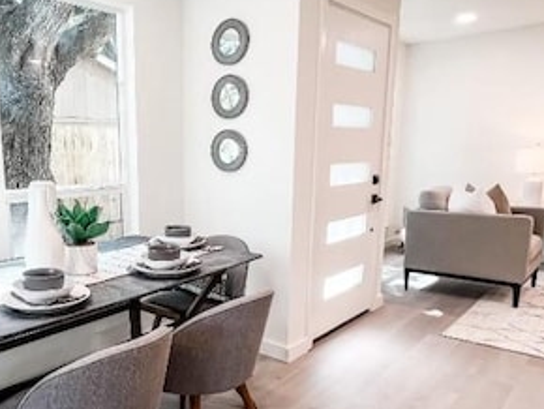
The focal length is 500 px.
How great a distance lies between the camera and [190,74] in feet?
11.4

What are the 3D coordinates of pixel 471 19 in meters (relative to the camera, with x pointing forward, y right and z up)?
(5.80, 1.85, 1.80)

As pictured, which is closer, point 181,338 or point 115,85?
point 181,338

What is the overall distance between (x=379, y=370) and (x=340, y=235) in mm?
957

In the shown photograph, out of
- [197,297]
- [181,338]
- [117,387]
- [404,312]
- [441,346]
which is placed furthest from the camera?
[404,312]

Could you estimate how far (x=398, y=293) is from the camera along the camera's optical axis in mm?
4838

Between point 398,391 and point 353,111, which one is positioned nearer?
point 398,391

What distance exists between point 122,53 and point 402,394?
258cm

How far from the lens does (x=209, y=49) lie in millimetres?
3360

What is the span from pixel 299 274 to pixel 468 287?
2.50 m

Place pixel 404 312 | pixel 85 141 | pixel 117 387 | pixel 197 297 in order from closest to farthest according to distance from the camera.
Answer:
1. pixel 117 387
2. pixel 197 297
3. pixel 85 141
4. pixel 404 312

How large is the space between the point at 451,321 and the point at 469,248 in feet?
2.67

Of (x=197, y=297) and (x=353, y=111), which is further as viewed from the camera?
(x=353, y=111)

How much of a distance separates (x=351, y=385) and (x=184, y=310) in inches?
43.0

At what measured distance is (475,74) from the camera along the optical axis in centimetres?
661

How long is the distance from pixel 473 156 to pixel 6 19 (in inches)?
218

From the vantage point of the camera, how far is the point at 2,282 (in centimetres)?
184

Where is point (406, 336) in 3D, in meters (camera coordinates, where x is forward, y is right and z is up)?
(3.76, 0.87, -0.94)

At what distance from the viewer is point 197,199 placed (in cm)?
351

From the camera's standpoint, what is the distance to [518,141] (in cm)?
645

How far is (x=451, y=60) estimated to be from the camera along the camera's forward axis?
674 centimetres

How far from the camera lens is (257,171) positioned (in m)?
3.22

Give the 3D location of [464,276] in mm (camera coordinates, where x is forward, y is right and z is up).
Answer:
(4776, 1538, -644)
